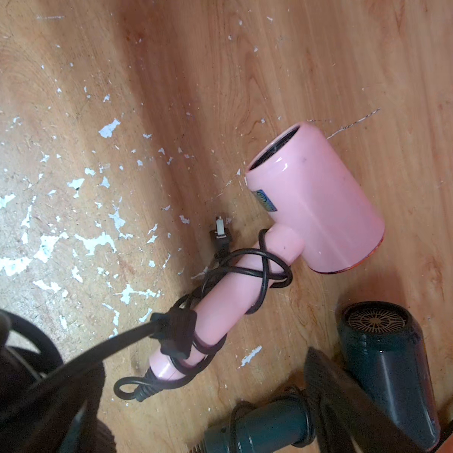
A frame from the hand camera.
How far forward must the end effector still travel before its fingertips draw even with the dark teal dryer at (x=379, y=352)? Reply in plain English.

0.100 m.

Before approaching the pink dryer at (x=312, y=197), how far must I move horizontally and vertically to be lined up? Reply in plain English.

Move the gripper 0.084 m to the right and 0.013 m up.

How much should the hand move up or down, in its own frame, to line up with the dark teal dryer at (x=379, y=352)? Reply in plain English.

The up/down move of the end effector in its own frame that lines it up with the dark teal dryer at (x=379, y=352) is 0.121 m down.

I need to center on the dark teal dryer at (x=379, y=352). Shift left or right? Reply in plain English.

Pretty sure it's right.

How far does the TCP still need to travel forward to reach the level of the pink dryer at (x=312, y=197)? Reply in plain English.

About 0.127 m, forward only.

